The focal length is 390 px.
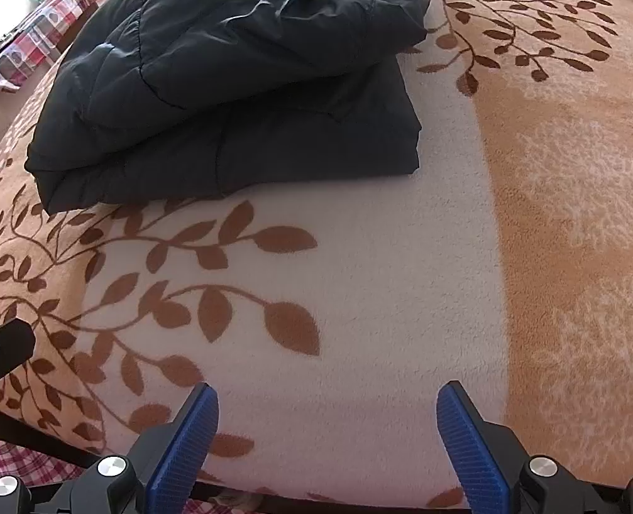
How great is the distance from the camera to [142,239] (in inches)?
8.41

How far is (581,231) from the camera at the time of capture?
6.08 inches

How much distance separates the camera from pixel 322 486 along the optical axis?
152 millimetres

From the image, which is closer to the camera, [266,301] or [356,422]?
[356,422]

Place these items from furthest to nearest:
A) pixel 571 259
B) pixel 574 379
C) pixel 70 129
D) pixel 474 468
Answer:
1. pixel 70 129
2. pixel 571 259
3. pixel 574 379
4. pixel 474 468

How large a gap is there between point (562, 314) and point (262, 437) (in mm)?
143

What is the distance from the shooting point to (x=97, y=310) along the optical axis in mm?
202

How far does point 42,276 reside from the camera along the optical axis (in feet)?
0.755

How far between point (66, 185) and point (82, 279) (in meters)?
0.062

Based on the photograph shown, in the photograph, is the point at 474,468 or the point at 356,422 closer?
the point at 474,468

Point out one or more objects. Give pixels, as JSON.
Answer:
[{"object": "jacket", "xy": [234, 51]}]

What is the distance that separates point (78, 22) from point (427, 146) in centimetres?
185.2

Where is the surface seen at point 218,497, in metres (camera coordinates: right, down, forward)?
(-0.068, 0.162, 0.221)

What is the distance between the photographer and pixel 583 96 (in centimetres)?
19.2

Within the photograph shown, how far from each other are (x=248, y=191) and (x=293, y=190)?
0.086 feet

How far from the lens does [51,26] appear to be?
109.7cm

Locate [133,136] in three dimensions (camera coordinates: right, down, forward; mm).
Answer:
(-101, -69, 193)

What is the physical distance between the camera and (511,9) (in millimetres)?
250
